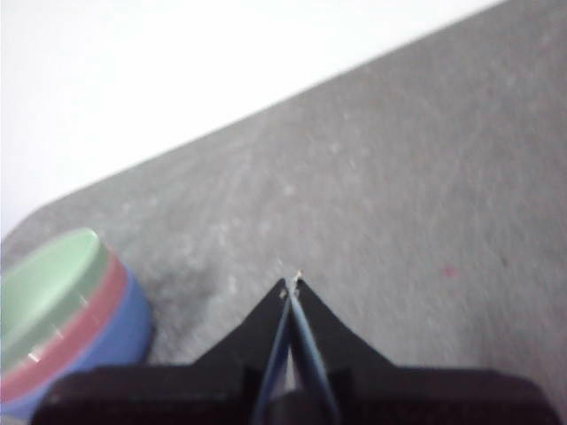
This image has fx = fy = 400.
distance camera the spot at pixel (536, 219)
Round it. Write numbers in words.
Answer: twenty-nine centimetres
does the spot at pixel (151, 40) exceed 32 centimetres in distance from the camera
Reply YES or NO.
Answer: YES
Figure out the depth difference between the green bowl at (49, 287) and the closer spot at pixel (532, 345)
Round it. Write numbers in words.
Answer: seventeen centimetres
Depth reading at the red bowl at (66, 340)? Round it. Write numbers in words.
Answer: twenty-nine centimetres
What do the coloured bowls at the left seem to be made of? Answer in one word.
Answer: Plastic
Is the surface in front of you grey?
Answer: Yes, the surface is grey.
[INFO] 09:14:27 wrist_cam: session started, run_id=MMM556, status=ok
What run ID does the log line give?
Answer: The run ID is MMM556.
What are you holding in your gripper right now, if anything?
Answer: I'm not holding anything.
